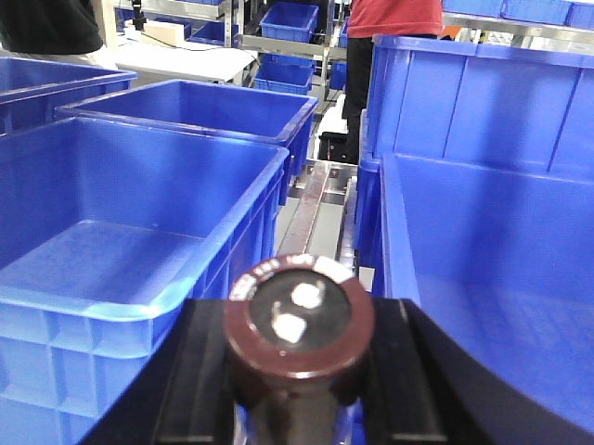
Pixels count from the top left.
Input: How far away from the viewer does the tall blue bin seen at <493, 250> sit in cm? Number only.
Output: 59.7
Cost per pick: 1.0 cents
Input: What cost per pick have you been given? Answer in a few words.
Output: 1.0 cents
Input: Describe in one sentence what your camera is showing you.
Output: Several blue bins stand on either side of a narrow gap with metal rails, with a dark rounded tip in the foreground and part of a person in red and black behind.
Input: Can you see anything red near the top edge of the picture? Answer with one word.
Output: Yes
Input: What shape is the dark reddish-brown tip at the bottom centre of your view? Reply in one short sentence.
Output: It is rounded.
